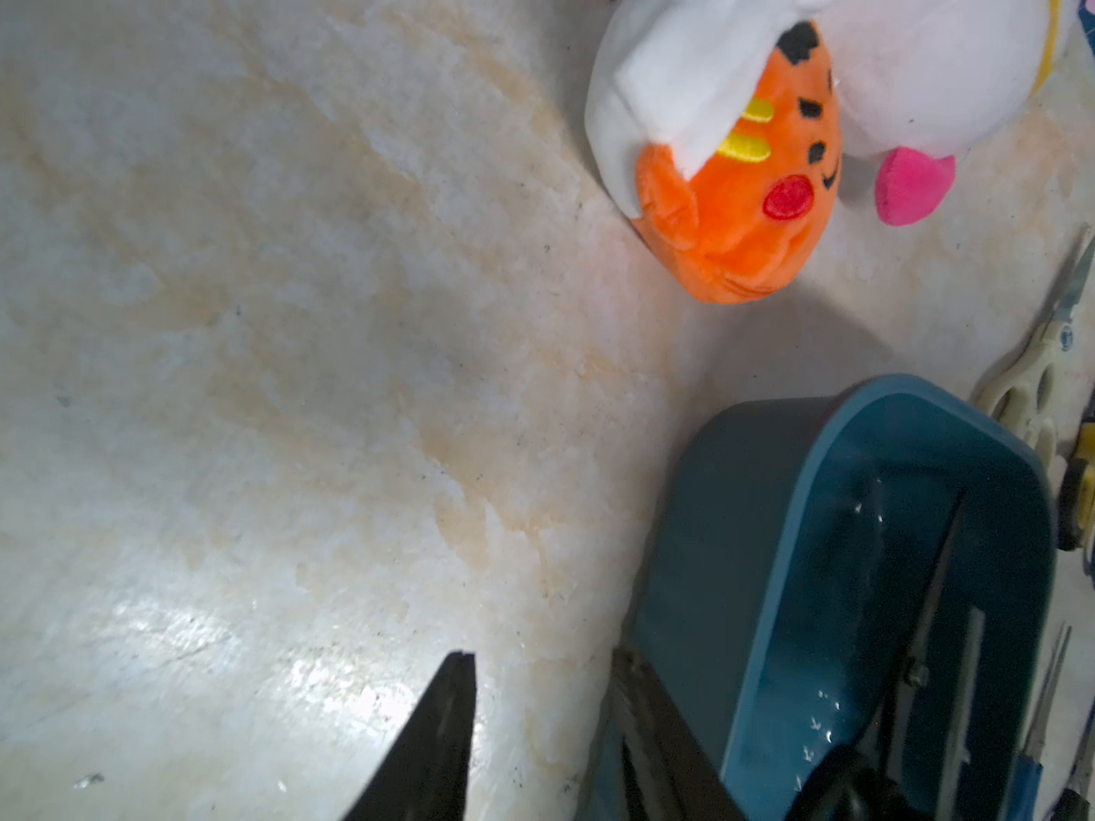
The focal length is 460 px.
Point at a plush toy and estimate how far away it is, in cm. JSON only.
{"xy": [712, 107], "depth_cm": 11.4}
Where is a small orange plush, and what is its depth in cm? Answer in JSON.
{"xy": [734, 224], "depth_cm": 12.9}
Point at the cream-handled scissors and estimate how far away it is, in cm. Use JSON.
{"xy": [1013, 400], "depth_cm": 28.6}
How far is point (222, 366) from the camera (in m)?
0.125
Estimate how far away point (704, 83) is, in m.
0.112
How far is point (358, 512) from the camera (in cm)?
14.1
